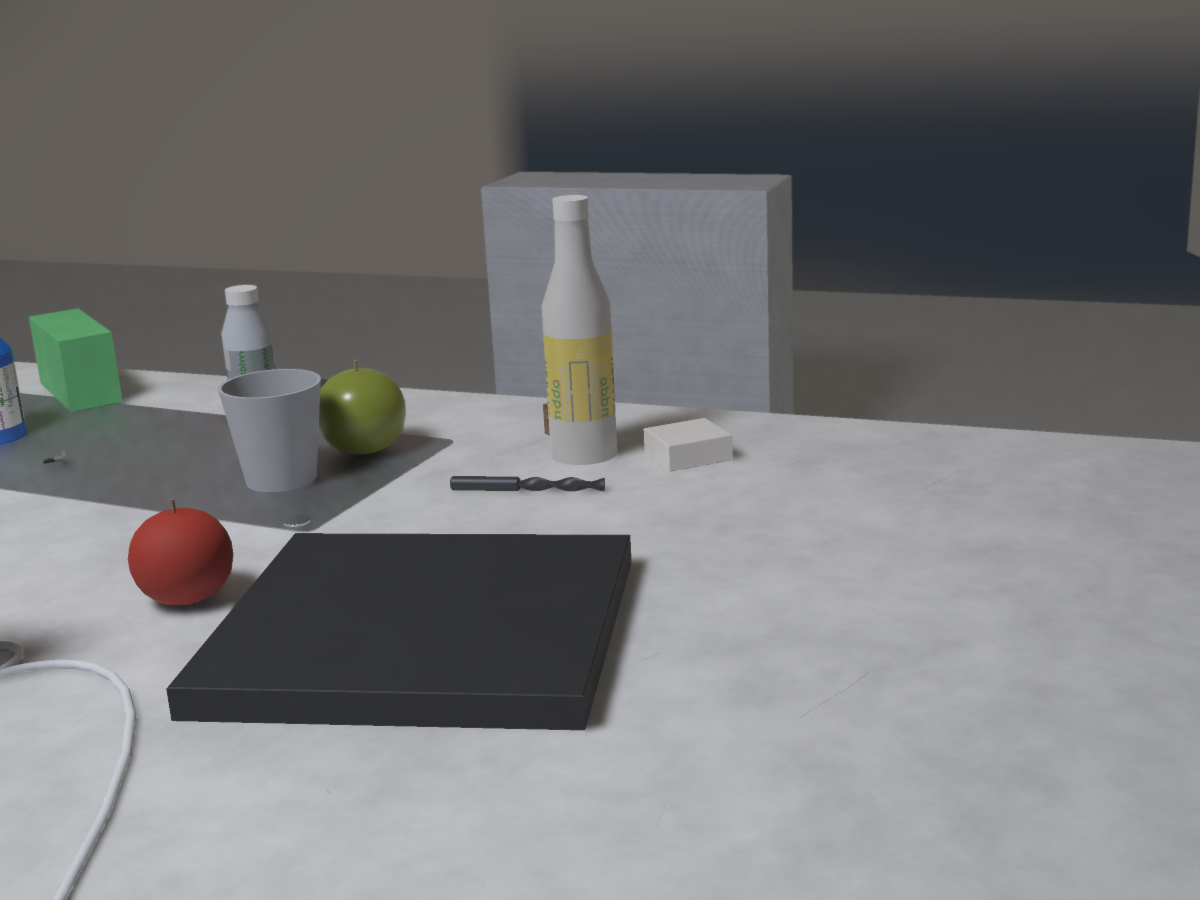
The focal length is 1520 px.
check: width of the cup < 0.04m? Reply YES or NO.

NO

